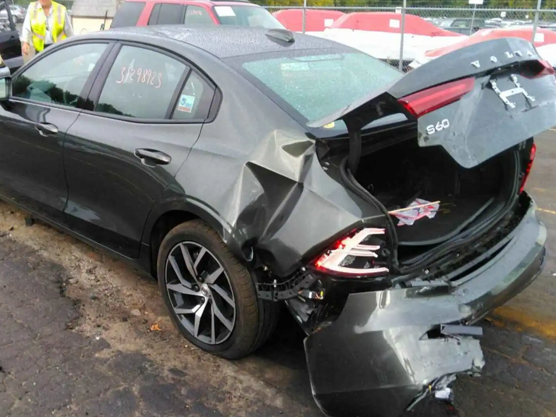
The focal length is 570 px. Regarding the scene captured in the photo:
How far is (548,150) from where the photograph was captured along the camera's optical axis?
7.84m

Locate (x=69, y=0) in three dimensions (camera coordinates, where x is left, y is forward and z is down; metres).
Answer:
(8.02, 21.49, -7.98)

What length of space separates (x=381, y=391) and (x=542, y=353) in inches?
56.9

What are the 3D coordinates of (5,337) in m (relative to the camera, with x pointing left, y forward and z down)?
(1.58, 3.22, 0.75)

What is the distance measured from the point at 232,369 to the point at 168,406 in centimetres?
44

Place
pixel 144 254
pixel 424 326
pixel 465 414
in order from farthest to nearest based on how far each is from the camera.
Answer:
pixel 144 254, pixel 465 414, pixel 424 326

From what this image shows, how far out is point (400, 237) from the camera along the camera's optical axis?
2908 millimetres

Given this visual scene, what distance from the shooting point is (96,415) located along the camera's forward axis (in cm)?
267

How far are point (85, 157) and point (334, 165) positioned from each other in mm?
1726

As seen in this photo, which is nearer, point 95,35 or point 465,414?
point 465,414

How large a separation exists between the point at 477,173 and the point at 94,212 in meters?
2.33

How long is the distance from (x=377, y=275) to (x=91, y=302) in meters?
2.07

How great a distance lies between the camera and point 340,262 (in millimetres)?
2429

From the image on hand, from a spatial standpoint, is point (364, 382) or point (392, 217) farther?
point (392, 217)

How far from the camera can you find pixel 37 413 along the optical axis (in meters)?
2.66

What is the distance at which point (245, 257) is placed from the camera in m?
2.65

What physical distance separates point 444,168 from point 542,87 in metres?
0.79

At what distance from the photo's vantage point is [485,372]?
3133 mm

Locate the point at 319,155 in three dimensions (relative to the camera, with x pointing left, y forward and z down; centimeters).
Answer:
(-19, 260, -24)

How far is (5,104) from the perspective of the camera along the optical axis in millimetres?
4216

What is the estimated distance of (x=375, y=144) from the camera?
2.84 m

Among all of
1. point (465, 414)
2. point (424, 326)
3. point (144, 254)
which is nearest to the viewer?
point (424, 326)
